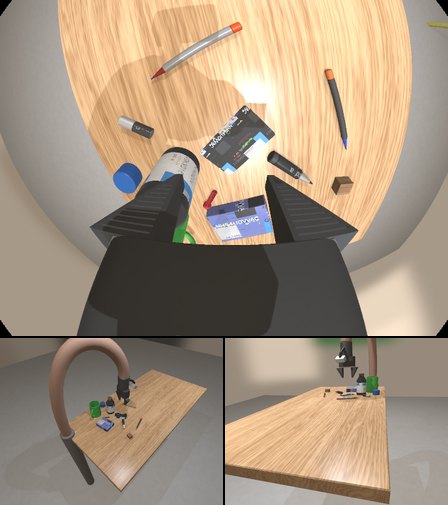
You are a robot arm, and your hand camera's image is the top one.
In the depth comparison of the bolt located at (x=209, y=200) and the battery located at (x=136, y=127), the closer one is the battery.
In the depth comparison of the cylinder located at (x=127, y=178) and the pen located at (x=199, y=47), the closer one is the pen.
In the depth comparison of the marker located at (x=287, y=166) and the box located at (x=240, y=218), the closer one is the marker.
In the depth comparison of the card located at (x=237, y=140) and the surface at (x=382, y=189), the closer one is the card located at (x=237, y=140).
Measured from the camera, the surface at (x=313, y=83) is 16.1 centimetres away.
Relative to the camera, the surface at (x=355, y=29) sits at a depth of 11.2 centimetres.
